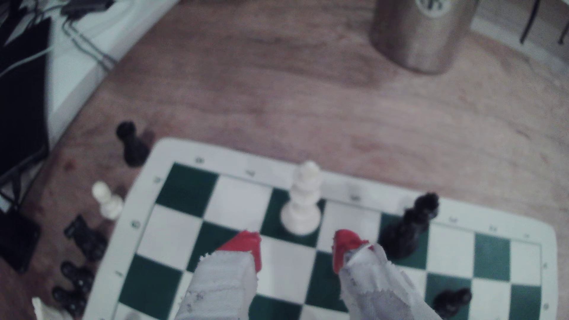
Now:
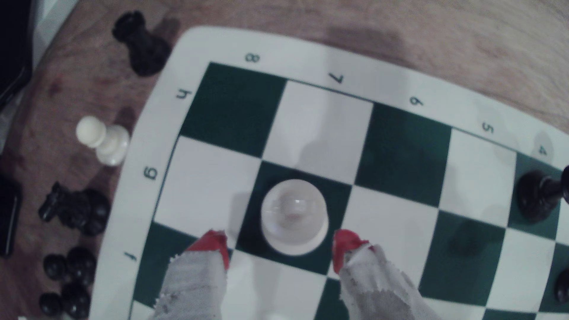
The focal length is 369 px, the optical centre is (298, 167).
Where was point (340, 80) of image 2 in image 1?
[252, 174]
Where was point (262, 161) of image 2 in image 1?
[203, 220]
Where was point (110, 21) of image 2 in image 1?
[110, 126]
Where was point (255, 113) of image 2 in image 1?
[200, 193]
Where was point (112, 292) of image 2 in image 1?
[104, 296]
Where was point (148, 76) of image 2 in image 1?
[135, 167]
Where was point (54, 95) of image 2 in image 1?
[69, 170]
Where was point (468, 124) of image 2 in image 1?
[339, 197]
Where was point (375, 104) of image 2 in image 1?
[274, 188]
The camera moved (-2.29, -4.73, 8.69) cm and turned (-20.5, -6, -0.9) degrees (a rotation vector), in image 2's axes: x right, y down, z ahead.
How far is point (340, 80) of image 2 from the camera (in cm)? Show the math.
Match in image 1: (252, 174)
Lens distortion: small
With the camera's turn undone = (252, 174) rotated by (20.5, 6, 0.9) degrees = (291, 37)
Parallax in x = 291 - 340 = -49 px
Pixels from centre = 291 - 298 = -7 px
Depth = (focal length * move right - pixels from centre * move ahead) / parallax = (369 * (-2.29) - (-7) * 8.69) / (-49) = (-845.01 - (-60.83)) / (-49) = -784.18 / (-49) = 16.0 cm
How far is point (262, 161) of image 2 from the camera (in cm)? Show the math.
Match in image 1: (203, 220)
Lens distortion: small
With the camera's turn undone = (203, 220) rotated by (20.5, 6, 0.9) degrees = (243, 85)
Parallax in y = 85 - 161 = -76 px
Pixels from centre = 85 - 167 = -82 px
Depth = (focal length * move down - pixels from centre * move ahead) / parallax = (369 * (-4.73) - (-82) * 8.69) / (-76) = (-1745.37 - (-712.58)) / (-76) = -1032.79 / (-76) = 13.6 cm
